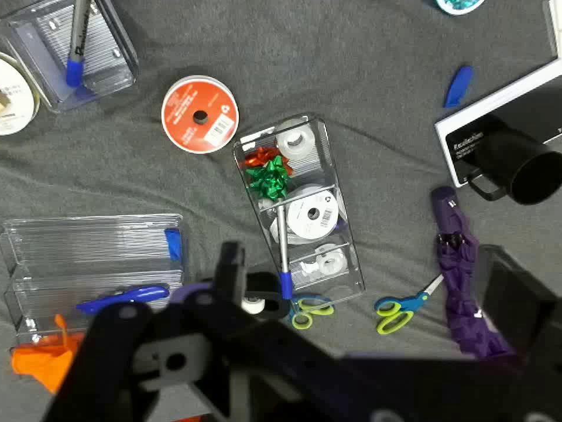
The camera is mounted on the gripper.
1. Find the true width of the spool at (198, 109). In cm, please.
9.9 cm
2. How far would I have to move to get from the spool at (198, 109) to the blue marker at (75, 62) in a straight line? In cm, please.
14.9 cm
